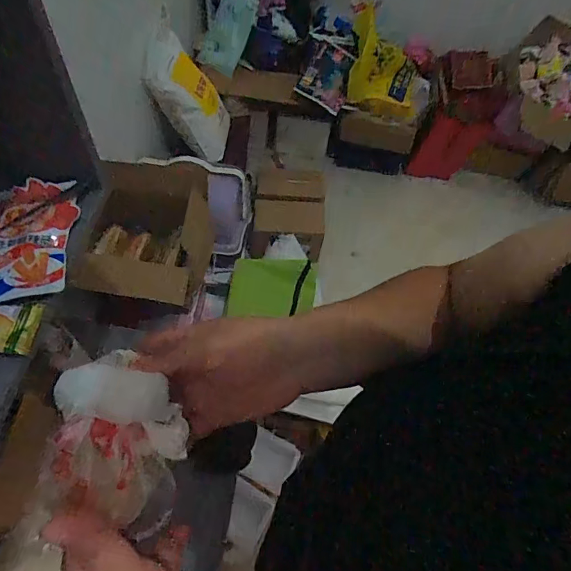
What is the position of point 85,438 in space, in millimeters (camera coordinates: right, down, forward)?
(-107, 82, 233)

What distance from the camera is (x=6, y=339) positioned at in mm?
396

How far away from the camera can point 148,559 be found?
233 millimetres

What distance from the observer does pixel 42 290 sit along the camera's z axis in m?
0.422

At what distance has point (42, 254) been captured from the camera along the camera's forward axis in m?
0.442

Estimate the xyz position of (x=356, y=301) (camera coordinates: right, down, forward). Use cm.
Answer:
(6.0, 1.3, 37.4)

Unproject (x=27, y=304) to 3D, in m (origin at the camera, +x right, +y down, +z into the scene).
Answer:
(-0.256, 0.019, 0.424)

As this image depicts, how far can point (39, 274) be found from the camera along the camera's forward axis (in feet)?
1.426

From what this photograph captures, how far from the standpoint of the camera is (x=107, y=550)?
21.7 cm

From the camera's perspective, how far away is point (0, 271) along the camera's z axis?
1.414 ft

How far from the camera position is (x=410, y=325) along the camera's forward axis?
35.6 cm

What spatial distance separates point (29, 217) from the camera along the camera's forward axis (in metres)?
0.463
